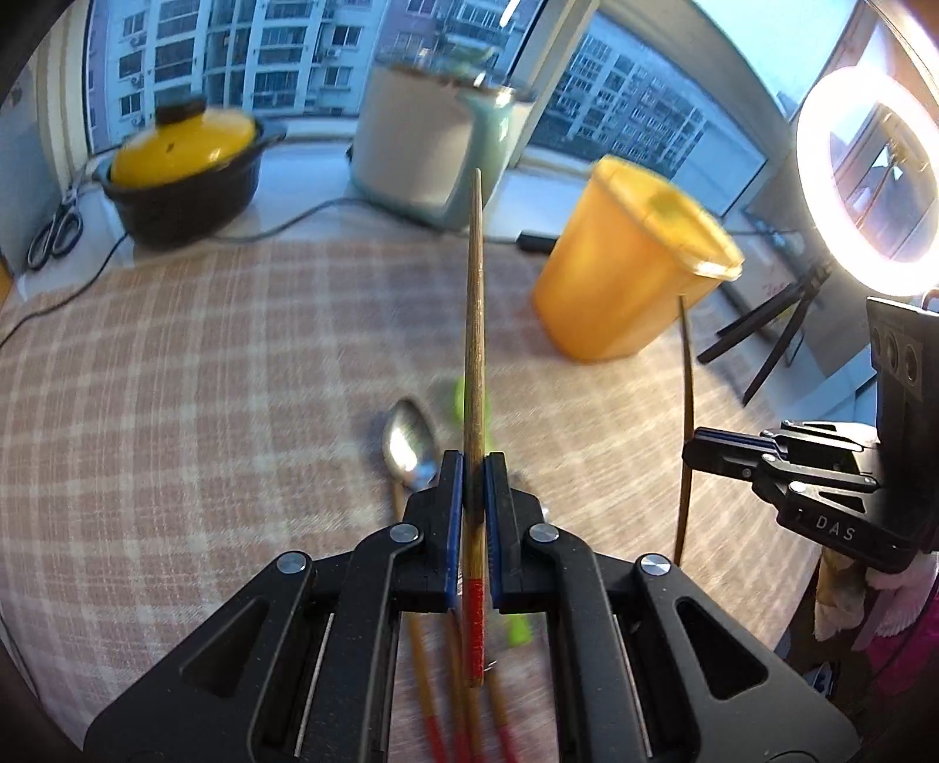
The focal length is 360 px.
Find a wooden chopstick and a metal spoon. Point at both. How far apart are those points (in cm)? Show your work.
Wooden chopstick: pixel (474, 427), depth ≈ 12.0 cm
Metal spoon: pixel (409, 446), depth ≈ 19.9 cm
Difference in the image plane ≈ 4.3 cm
Depth difference = 19.9 - 12.0 = 7.9 cm
Straight-line distance = √(difference in the image plane² + depth difference²) = √(4.3² + 7.9²) = 9.0 cm
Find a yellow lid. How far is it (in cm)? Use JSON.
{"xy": [206, 144], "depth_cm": 18.2}
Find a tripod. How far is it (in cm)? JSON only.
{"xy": [757, 316], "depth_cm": 31.5}
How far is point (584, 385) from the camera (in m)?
0.285
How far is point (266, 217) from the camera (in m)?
0.275
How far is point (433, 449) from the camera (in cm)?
20.7
